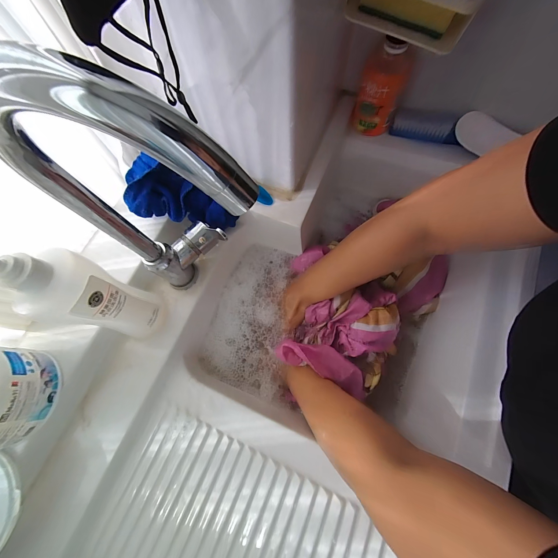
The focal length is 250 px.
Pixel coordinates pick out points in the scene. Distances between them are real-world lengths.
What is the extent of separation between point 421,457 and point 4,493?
17.04 inches

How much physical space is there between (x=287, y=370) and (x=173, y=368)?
17.0 cm

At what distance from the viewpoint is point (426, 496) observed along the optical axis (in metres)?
0.19

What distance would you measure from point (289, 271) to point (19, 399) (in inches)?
14.15

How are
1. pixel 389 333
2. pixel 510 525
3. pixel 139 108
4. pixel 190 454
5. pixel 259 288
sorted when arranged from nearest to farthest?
pixel 139 108 < pixel 510 525 < pixel 190 454 < pixel 389 333 < pixel 259 288

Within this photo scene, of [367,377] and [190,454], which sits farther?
[367,377]

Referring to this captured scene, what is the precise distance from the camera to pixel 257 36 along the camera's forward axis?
8.33 inches

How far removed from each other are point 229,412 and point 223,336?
0.12 meters

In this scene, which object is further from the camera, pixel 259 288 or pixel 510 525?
pixel 259 288

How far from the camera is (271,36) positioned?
8.18 inches

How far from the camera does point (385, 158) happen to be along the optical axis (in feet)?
1.46

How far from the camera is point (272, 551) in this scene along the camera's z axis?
10.95 inches

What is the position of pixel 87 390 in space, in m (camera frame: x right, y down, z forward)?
(-0.266, 0.154, 0.348)

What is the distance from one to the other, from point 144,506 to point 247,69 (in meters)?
0.50

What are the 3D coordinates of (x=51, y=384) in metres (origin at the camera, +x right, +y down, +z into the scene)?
(-0.268, 0.124, 0.296)

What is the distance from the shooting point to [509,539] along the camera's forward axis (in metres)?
0.15

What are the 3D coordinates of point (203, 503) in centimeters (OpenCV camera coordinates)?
(-9.1, 26.9, 30.1)

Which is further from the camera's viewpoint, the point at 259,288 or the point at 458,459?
the point at 259,288

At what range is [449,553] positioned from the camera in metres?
0.16

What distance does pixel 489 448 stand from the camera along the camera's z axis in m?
0.28

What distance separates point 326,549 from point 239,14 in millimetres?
521

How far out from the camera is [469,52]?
32.4cm

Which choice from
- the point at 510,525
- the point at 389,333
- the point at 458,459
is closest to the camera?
the point at 510,525
